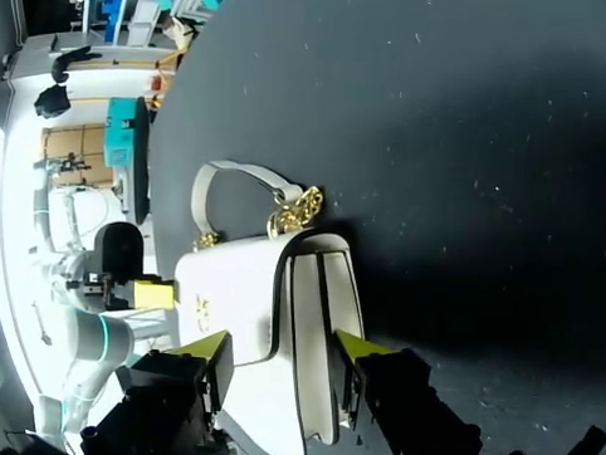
Could you tell me how far apart pixel column 337, row 45 and pixel column 137, row 60 really are? -> Roughly 3.61 m
Find the depth of pixel column 337, row 45. -> Roughly 0.13 m
If I'm looking through this camera, how far away is pixel column 204, row 304? -> Roughly 0.17 m
Is the gap between the camera and pixel column 82, row 127 smaller than 4 m? Yes or no? -> Yes
I'd like the distance from the camera to pixel column 137, row 60. -> Roughly 2.35 m
Find the distance between pixel column 96, row 47 and the camera. -> Roughly 1.87 m
I need to know: is pixel column 350, row 396 over 0.032 m from the camera? Yes or no? -> Yes
How far back from the lens is pixel column 104, row 101? -> Roughly 2.14 m
